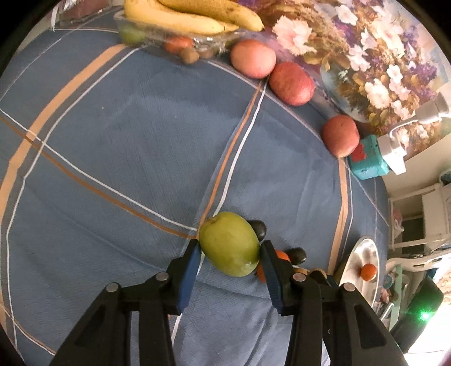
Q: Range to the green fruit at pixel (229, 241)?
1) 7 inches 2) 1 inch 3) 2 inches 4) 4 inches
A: 4
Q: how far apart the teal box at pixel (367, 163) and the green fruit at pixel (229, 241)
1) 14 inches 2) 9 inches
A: 1
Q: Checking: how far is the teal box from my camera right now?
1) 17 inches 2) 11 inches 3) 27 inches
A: 2
